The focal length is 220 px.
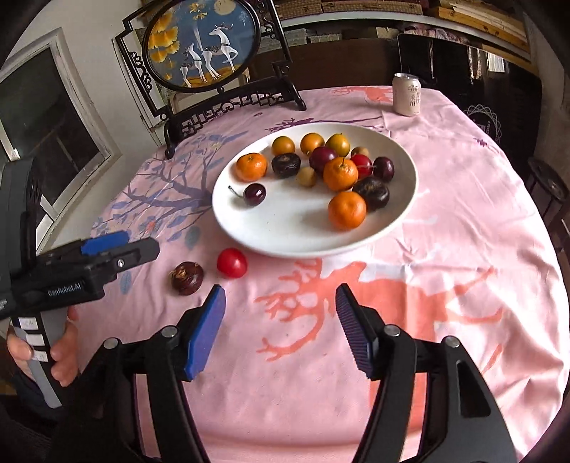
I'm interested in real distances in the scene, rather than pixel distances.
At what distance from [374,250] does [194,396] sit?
22.2 centimetres

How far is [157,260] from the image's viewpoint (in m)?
0.267

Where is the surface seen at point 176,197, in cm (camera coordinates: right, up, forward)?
(-19.0, 6.4, 35.9)

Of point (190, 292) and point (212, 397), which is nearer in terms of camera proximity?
point (212, 397)

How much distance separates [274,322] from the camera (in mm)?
184

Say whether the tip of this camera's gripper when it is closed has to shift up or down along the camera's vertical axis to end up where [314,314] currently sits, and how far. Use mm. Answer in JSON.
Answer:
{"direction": "down", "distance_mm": 34}

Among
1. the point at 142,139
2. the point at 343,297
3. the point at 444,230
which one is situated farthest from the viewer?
the point at 142,139

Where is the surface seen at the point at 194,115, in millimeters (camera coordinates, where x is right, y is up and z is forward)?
(-246, 328, 517)

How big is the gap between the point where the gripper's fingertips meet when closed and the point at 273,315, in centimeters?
7.1

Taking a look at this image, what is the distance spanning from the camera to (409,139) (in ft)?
0.972

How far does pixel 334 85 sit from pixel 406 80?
80.7 centimetres

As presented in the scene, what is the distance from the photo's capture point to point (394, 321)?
6.06 inches

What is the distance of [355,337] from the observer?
0.277 ft

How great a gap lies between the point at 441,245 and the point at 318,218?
138 millimetres

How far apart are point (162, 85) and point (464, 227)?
0.677 metres

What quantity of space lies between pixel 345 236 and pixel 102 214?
56.5 cm

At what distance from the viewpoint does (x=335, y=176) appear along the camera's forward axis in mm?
232

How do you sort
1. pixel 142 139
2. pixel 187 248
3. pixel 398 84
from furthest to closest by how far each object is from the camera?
1. pixel 142 139
2. pixel 398 84
3. pixel 187 248

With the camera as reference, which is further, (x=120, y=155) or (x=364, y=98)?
(x=120, y=155)

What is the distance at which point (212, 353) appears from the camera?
17.5cm

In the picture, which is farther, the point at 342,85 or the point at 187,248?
the point at 342,85

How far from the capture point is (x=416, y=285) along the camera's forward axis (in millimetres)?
166

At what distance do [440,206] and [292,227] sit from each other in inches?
7.02

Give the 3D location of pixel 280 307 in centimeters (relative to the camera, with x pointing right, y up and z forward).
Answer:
(-0.1, -6.8, 19.2)

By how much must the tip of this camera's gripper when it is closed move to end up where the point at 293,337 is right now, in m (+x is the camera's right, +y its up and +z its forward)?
(0.009, -0.052, 0.042)

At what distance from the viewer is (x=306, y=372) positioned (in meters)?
0.149

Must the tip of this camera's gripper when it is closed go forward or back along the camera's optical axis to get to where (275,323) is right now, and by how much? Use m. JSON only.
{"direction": "forward", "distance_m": 0.054}
